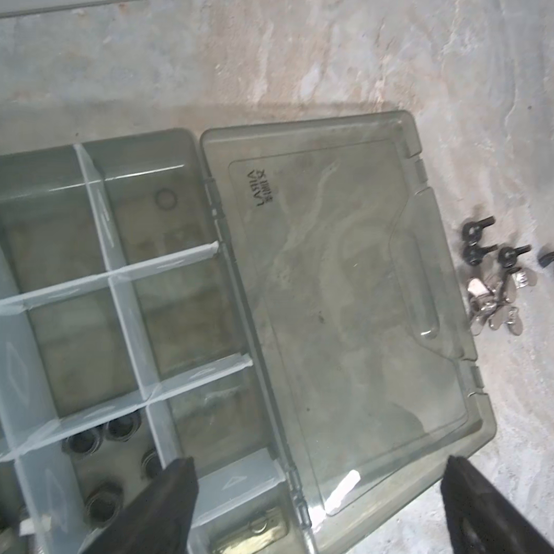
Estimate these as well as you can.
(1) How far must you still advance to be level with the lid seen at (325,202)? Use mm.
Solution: 230 mm
